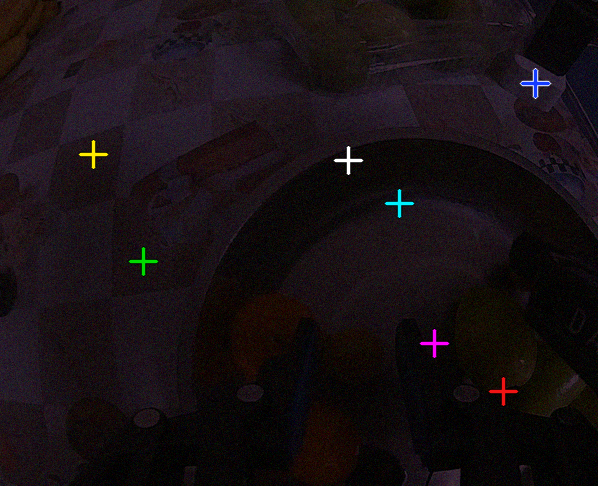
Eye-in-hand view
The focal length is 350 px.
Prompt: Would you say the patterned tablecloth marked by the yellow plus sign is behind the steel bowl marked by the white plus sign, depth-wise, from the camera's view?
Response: Yes

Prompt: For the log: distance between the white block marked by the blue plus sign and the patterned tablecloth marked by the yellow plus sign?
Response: Around 327 mm

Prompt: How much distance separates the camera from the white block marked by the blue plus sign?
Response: Around 196 mm

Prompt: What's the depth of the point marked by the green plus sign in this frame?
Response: Around 183 mm

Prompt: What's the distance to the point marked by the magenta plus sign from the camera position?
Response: Around 160 mm

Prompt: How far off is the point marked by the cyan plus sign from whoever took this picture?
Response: Around 182 mm

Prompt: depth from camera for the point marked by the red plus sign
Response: Around 134 mm

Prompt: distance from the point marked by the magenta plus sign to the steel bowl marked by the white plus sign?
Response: Around 102 mm

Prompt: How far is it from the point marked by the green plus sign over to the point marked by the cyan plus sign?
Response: Around 146 mm

